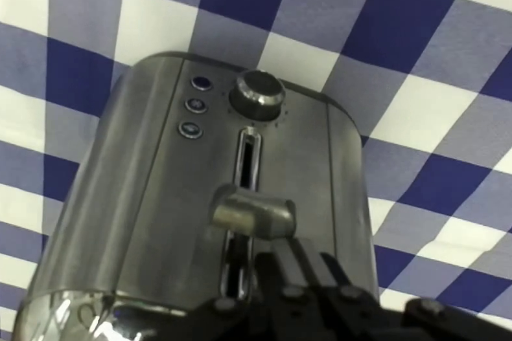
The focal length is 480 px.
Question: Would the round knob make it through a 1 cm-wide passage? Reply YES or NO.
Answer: NO

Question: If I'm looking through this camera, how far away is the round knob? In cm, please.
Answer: 22.0 cm

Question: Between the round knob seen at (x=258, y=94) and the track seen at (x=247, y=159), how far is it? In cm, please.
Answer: 3.4 cm

